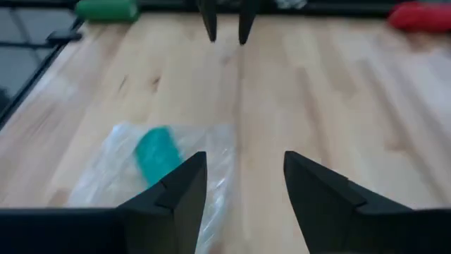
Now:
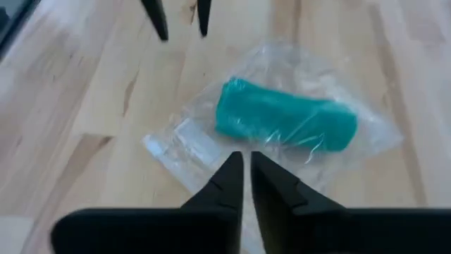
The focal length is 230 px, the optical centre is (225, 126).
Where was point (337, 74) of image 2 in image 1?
[272, 123]
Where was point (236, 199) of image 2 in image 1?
on the gripper
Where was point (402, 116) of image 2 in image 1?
[325, 154]
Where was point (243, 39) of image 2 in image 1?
[196, 101]
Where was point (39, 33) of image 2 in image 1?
[33, 108]
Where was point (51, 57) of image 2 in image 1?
[40, 126]
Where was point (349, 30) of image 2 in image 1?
[283, 88]
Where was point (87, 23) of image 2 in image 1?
[73, 97]
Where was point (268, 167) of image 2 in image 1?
on the gripper
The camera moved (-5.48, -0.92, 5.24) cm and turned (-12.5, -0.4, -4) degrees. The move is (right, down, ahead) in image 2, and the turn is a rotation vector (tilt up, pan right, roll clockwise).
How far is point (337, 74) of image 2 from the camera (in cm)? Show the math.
Match in image 1: (272, 123)
Lens distortion: small
With the camera's turn undone = (272, 123) rotated by (12.5, 0.4, 4) degrees = (277, 75)
Disparity in x = 277 − 337 = -60 px
Pixels from centre = 277 − 225 = 52 px
Depth = (focal length × move right − pixels from centre × move ahead) / disparity = (230 × (-5.48) − 52 × 5.24) / (-60) = (-1260.4 − 272.48) / (-60) = -1532.88 / (-60) = 25.5 cm
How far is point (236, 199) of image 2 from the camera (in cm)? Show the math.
Match in image 1: it moves with the camera, so can't triangulate
Depth by eye ≈ 6.4 cm
